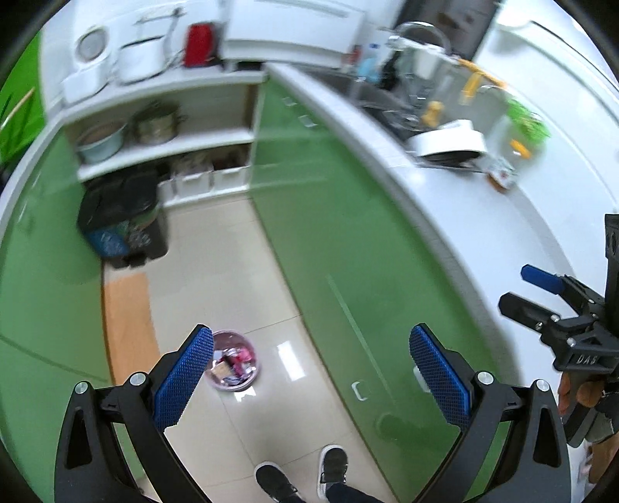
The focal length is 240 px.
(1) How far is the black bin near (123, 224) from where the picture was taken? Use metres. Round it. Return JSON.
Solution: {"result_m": 0.74}
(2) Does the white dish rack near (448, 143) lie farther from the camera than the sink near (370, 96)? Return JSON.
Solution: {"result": false}
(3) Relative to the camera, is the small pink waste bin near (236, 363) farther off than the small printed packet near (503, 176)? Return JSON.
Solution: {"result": true}
